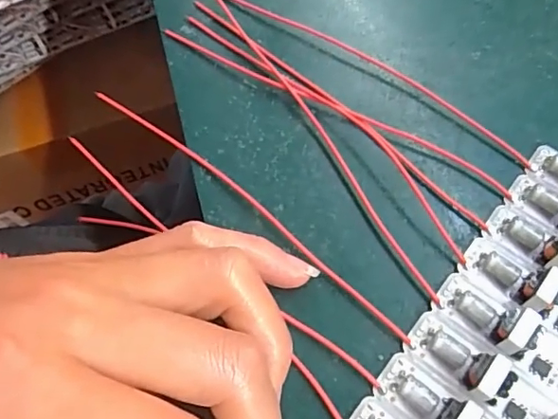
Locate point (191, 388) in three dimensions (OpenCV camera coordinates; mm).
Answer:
(-20, 41, 126)

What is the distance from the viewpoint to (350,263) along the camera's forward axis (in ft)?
0.554

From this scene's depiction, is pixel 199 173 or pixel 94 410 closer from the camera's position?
pixel 94 410

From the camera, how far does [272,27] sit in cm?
21.1

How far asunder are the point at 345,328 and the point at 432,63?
109mm

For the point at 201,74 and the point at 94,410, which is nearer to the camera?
the point at 94,410

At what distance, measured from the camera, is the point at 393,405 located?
5.91 inches

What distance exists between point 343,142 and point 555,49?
95 mm

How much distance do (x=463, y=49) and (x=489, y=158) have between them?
0.161 ft

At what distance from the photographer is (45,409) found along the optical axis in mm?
107

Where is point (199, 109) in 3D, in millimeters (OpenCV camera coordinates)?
(-29, -37, 196)

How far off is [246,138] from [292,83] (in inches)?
1.07

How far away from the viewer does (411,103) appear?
0.194 metres

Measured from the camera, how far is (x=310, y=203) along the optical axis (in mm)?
178

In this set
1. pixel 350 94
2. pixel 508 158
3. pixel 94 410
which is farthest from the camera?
pixel 350 94

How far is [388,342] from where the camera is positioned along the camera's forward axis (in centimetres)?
15.8

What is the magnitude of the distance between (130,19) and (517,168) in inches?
20.25

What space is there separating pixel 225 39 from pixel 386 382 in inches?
5.50

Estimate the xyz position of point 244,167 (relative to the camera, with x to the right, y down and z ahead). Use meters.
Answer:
(-0.012, -0.015, 0.185)

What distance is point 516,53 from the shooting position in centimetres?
20.0

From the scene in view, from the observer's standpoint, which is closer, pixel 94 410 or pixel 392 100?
pixel 94 410

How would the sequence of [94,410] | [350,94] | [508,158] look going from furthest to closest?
[350,94] → [508,158] → [94,410]

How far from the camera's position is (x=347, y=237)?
0.173m
